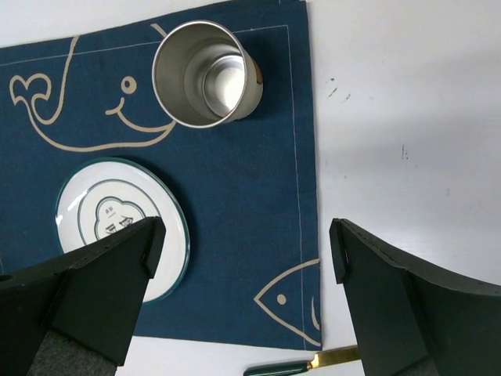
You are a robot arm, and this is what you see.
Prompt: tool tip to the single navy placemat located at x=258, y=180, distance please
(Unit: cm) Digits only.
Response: 17

